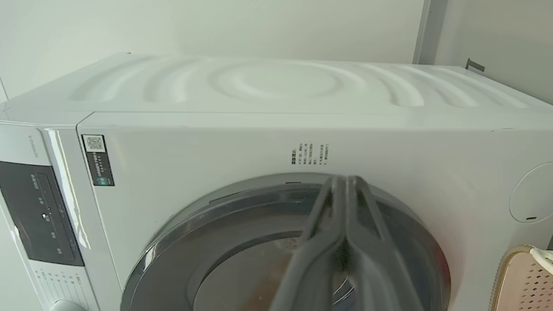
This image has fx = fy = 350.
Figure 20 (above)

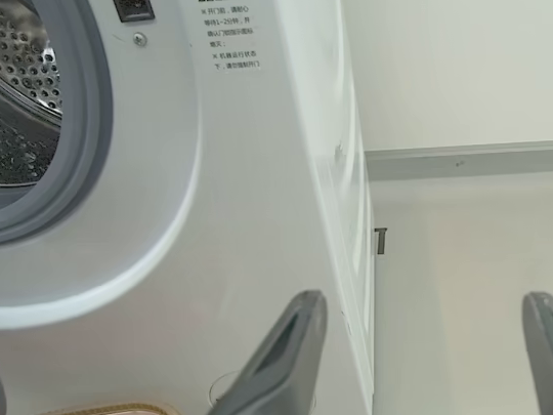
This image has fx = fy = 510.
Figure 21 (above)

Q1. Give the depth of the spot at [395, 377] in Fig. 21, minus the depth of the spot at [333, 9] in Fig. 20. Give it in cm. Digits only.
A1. -26.8

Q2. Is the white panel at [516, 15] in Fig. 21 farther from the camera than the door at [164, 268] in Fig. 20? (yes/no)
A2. Yes

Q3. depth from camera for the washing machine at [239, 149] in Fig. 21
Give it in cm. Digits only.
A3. 38.2

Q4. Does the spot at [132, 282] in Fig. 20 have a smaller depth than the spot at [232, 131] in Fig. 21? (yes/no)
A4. No

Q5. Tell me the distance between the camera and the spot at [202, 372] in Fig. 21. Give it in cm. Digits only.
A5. 50.9

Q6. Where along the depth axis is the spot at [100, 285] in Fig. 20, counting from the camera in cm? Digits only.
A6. 50.4

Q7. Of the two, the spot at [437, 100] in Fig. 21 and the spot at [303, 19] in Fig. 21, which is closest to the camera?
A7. spot at [303, 19] in Fig. 21

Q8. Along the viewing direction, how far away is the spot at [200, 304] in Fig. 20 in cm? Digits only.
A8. 50.8

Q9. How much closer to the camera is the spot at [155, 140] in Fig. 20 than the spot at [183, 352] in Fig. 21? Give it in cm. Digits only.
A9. 7.2

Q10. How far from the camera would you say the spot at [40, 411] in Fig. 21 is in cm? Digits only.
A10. 56.4

